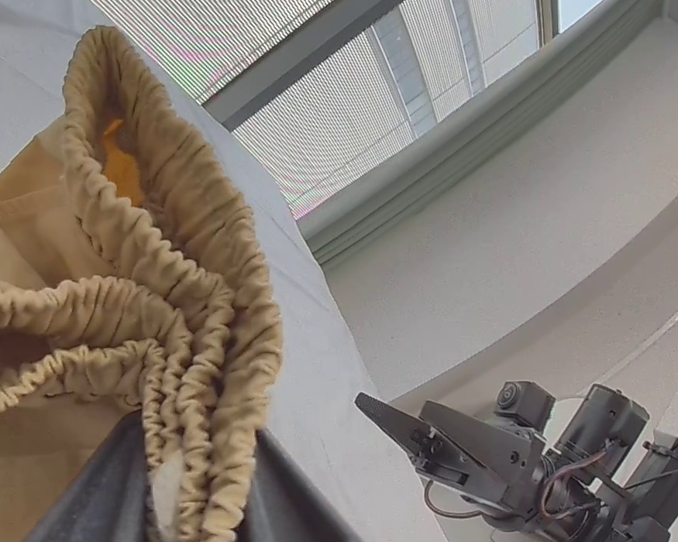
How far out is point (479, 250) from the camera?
204.0 cm

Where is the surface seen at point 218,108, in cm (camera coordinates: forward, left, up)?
(131.6, 40.3, 57.8)

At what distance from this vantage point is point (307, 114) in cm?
151.5

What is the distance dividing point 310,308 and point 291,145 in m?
0.888

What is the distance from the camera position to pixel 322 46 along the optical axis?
4.197ft

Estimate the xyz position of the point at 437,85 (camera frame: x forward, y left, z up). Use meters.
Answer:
(1.802, -0.493, 0.819)

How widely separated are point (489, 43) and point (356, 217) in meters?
1.048

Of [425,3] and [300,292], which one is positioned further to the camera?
[425,3]

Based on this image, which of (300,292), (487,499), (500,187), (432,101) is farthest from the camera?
(500,187)

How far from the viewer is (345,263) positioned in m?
2.140

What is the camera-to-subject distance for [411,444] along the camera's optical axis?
0.331 meters

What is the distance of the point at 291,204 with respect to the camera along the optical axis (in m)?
1.855

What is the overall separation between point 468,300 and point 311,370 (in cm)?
144.3

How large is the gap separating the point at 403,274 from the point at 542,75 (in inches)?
47.09

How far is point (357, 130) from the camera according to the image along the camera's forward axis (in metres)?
1.725

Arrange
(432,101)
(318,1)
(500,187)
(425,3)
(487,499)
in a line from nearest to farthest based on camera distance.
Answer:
(487,499)
(318,1)
(425,3)
(432,101)
(500,187)

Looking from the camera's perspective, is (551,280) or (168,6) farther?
(551,280)

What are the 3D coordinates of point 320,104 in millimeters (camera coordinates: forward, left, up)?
(1516, 46, 643)

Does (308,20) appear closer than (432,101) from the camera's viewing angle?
Yes

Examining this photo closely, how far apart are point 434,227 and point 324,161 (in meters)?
0.688

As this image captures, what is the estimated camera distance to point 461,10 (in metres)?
1.545

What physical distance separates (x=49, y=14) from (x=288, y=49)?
97.1 cm

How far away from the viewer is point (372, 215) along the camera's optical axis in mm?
1984
